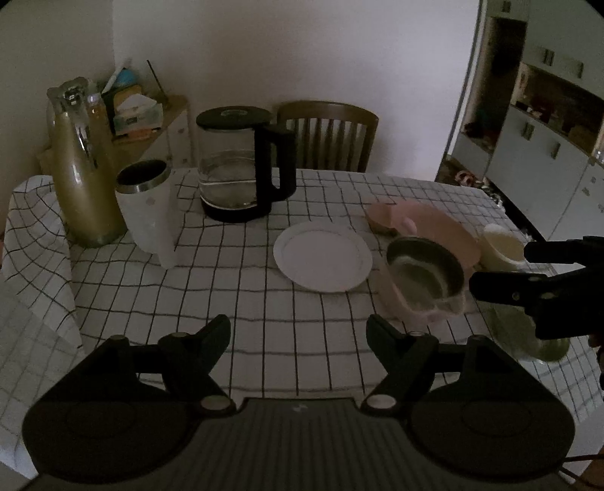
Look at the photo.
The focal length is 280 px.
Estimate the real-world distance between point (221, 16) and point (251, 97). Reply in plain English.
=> Close to 0.404 m.
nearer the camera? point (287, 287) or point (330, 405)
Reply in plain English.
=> Point (330, 405).
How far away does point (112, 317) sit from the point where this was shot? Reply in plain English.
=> 0.326 m, roughly.
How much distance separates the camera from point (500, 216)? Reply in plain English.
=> That's 0.625 m.
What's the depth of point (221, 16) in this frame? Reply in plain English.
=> Depth: 0.806 m.
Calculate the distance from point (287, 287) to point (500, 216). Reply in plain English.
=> Best guess: 0.630 m.
